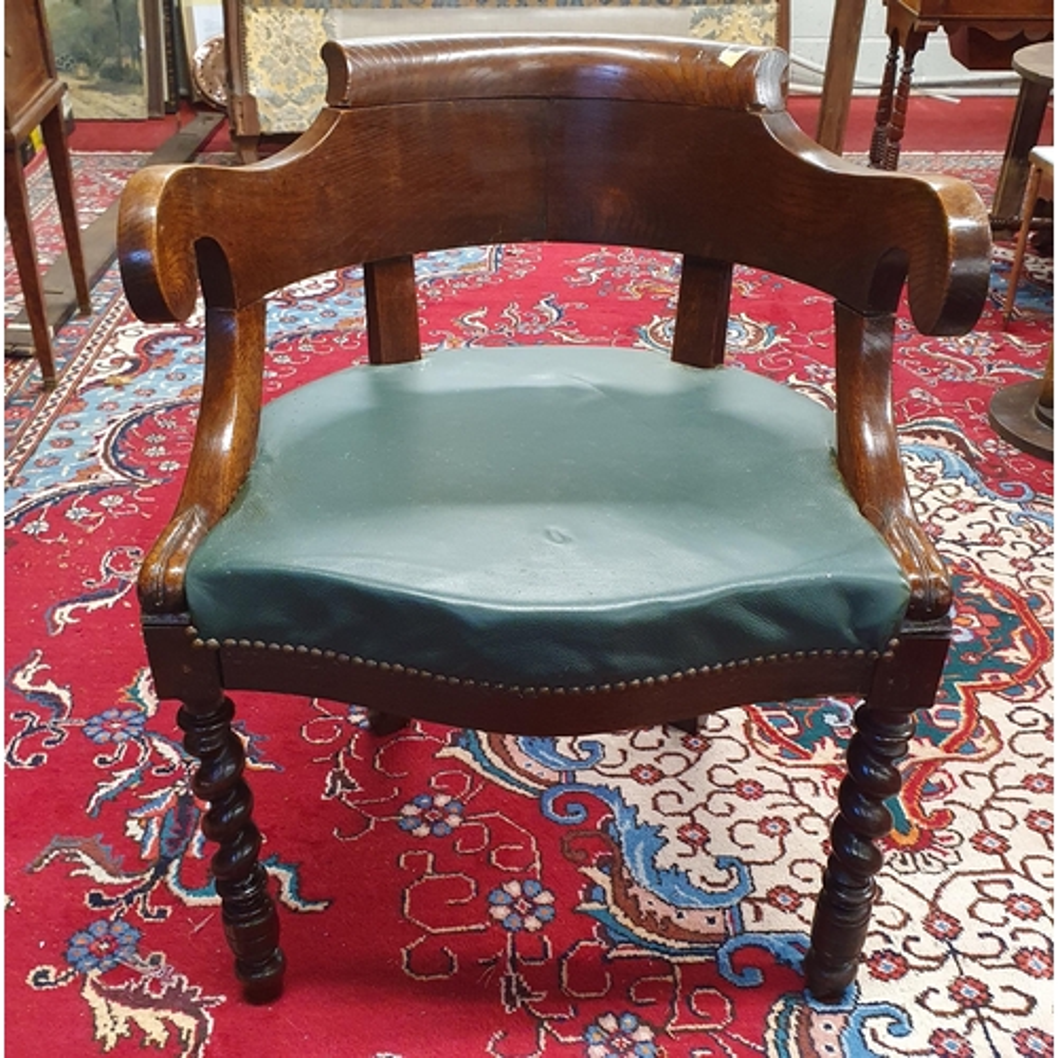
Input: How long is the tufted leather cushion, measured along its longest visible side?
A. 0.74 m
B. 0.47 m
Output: B
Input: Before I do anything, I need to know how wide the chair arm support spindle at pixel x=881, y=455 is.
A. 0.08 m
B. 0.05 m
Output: B
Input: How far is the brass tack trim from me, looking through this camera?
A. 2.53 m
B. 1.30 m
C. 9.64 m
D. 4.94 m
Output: B
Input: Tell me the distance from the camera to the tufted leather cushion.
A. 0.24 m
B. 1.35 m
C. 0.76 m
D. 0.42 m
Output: B
